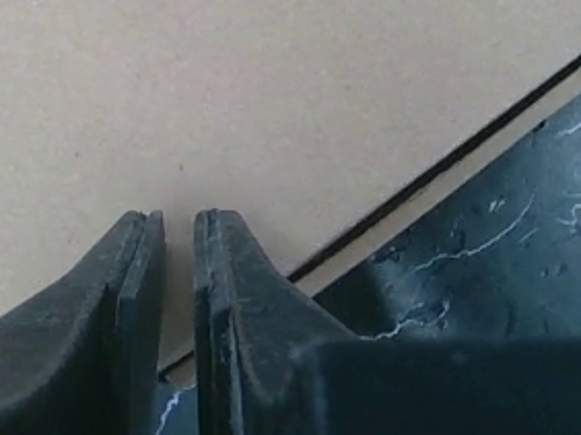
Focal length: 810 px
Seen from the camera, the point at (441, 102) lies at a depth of 6.2 inches.
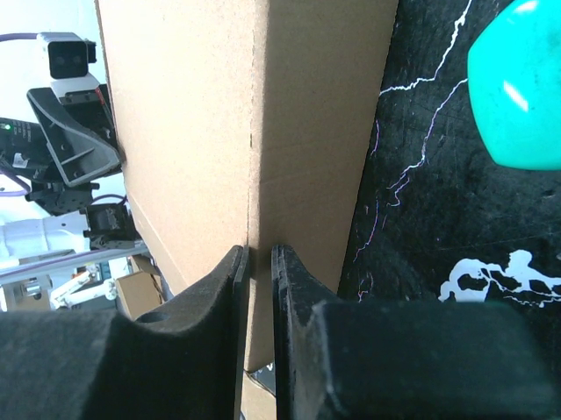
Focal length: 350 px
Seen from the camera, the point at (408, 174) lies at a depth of 5.5 inches.
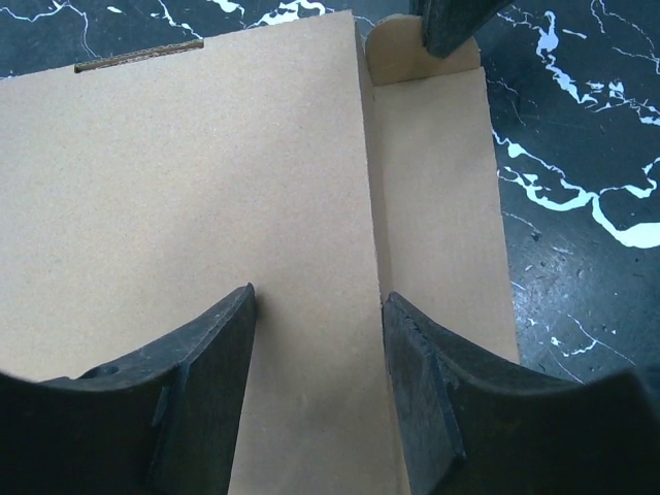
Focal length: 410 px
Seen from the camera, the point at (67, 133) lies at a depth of 6.7 inches.
